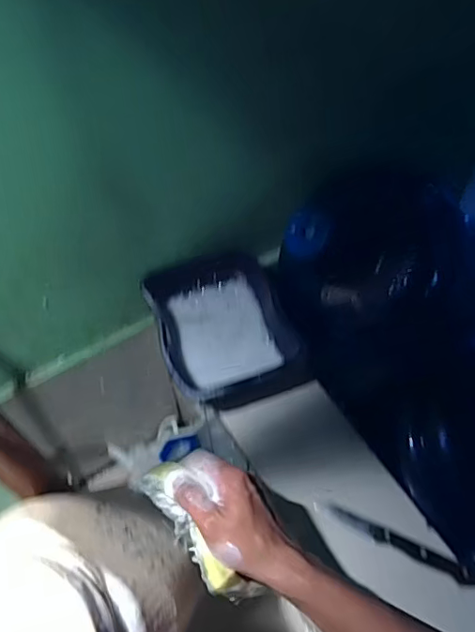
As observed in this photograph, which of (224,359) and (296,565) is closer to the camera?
(296,565)

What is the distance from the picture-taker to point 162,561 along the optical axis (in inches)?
17.45

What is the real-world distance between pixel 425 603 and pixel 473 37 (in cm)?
75.8

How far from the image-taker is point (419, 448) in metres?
0.611

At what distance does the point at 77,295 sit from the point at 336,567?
0.455 meters

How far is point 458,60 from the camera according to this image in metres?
0.802

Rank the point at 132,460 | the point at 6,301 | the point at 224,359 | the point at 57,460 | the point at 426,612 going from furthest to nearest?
1. the point at 132,460
2. the point at 57,460
3. the point at 224,359
4. the point at 6,301
5. the point at 426,612

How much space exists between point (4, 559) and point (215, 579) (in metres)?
0.166

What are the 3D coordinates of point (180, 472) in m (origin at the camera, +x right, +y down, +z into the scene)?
(-0.051, 0.141, 0.467)

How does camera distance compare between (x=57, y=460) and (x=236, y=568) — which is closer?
(x=236, y=568)

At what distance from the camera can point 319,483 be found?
0.635 metres

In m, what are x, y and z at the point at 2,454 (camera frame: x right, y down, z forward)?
(-0.172, 0.101, 0.377)

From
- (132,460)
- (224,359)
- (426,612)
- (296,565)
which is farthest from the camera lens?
(132,460)

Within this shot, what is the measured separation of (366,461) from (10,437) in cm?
42.8

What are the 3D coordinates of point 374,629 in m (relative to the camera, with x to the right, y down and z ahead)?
(0.101, 0.231, 0.382)

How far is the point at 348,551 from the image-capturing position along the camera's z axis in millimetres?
575

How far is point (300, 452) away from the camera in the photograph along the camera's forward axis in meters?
0.655

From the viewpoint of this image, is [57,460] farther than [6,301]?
Yes

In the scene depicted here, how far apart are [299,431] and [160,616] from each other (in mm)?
330

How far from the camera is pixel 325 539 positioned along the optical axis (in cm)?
58.3

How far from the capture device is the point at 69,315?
2.255ft

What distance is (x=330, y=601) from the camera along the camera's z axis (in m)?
0.394

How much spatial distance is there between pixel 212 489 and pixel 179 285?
36.0 centimetres
